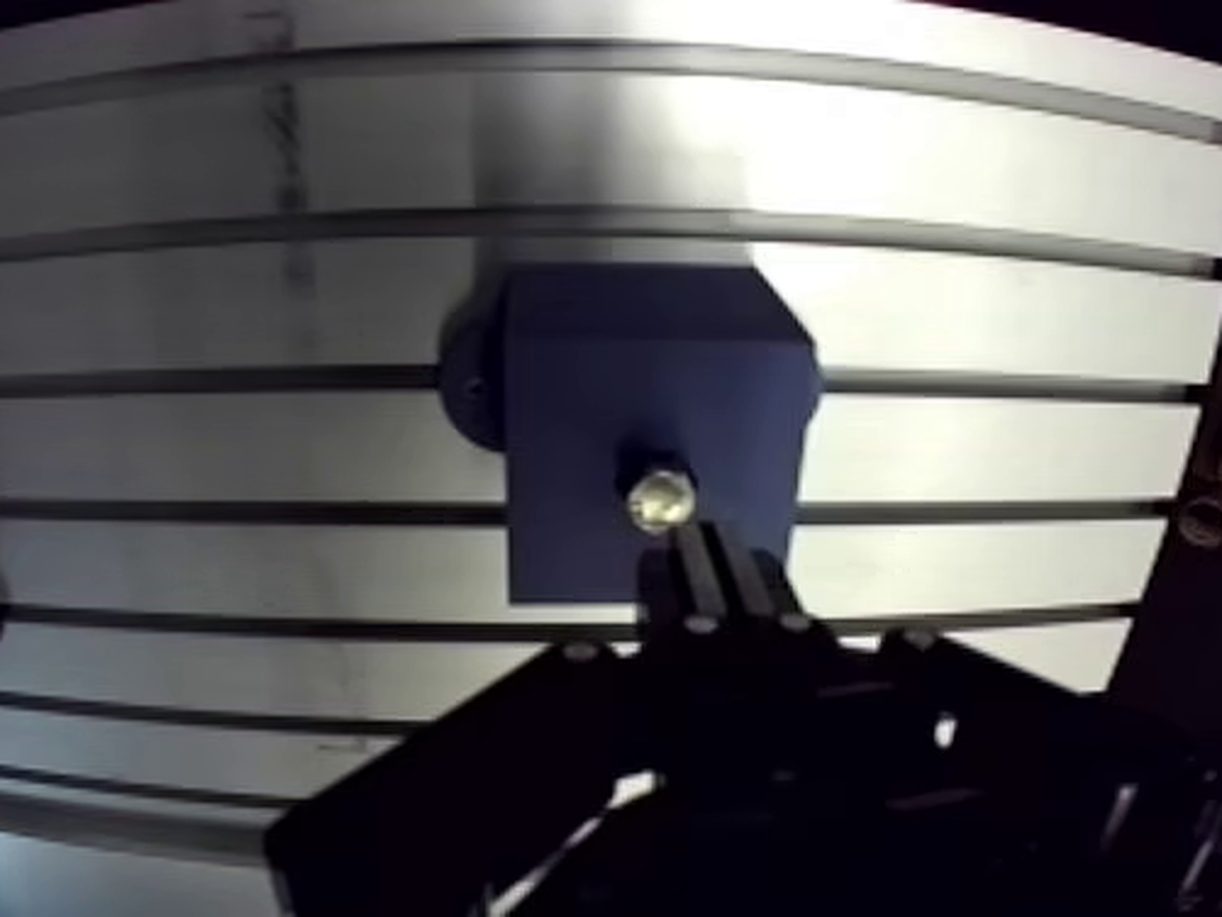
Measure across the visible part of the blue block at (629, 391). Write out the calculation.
True span ≈ 9.4 cm
Edges: (629, 264), (629, 603)
Span in the image = 603 − 264 = 339 px
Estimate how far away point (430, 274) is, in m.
0.279
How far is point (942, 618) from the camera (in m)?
0.342
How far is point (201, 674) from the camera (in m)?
0.353
